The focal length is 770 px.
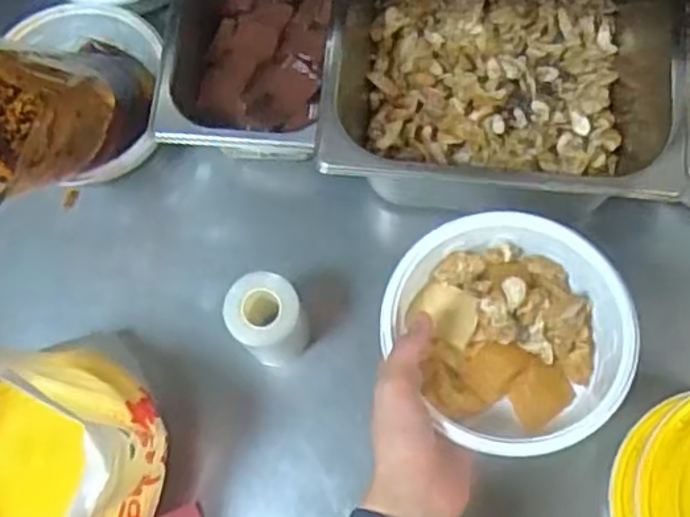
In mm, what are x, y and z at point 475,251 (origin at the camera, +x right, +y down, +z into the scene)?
(97, -5, 573)

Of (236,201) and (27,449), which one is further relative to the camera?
(236,201)

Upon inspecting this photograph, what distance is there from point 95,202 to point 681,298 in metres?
0.544

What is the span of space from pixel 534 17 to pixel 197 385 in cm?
45.7

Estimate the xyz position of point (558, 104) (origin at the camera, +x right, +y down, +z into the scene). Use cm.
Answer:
(19.2, -13.8, 68.6)

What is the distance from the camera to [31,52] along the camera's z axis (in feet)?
2.111

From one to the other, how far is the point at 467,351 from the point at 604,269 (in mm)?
112

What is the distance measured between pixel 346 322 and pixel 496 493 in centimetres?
18.7

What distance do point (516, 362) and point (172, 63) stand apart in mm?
370

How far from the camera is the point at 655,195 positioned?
20.95 inches

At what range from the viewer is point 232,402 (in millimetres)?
677

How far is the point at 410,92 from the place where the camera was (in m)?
0.686

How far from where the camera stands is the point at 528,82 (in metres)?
0.705

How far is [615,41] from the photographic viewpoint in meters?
0.697

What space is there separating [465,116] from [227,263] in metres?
0.250

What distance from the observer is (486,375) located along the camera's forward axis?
543 millimetres

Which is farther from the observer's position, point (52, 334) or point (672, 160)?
point (52, 334)

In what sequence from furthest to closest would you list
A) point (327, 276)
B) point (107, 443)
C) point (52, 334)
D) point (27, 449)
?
1. point (52, 334)
2. point (327, 276)
3. point (27, 449)
4. point (107, 443)

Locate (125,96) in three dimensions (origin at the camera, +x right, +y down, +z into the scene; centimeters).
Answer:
(-20.5, -15.2, 73.8)

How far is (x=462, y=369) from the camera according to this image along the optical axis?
54.7 cm

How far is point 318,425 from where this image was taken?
645mm

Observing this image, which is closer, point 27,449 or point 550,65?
point 27,449

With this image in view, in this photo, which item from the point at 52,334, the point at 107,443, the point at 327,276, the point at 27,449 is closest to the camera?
the point at 107,443
